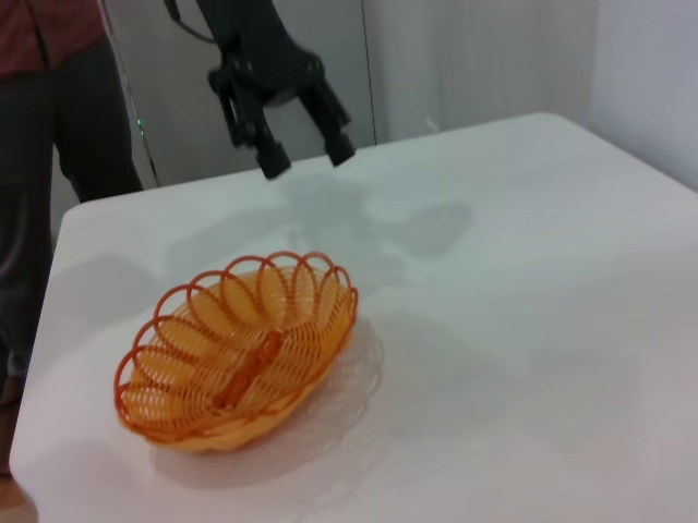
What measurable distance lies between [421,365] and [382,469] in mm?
95

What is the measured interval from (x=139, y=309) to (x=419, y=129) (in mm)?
1187

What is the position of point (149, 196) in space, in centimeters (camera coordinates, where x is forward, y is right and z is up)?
(72.7, -22.6, 7.3)

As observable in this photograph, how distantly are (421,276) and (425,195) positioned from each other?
15.4cm

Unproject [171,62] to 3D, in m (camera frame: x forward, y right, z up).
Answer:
(1.793, -0.497, 0.542)

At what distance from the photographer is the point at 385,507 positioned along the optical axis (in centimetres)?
36.6

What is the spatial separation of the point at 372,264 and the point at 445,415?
190 millimetres

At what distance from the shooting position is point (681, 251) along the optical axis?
0.567 meters

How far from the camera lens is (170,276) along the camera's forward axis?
58.5 centimetres

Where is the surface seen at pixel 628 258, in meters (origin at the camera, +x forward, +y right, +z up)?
(0.563, 0.230, 0.004)

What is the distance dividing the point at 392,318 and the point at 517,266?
0.128 m

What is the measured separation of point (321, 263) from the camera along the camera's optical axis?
58.8 centimetres

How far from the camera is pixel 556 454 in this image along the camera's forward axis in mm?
391

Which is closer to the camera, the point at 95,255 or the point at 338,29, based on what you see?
the point at 95,255

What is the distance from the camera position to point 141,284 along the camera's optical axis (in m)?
0.576

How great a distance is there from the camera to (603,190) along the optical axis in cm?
67.1

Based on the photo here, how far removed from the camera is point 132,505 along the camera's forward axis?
14.90 inches

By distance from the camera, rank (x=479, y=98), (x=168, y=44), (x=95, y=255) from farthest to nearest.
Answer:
1. (x=168, y=44)
2. (x=479, y=98)
3. (x=95, y=255)

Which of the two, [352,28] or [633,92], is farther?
[352,28]

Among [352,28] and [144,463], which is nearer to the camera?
[144,463]

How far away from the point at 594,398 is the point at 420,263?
19.9 centimetres

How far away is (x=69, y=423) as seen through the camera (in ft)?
1.440

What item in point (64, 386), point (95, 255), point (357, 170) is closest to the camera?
point (64, 386)
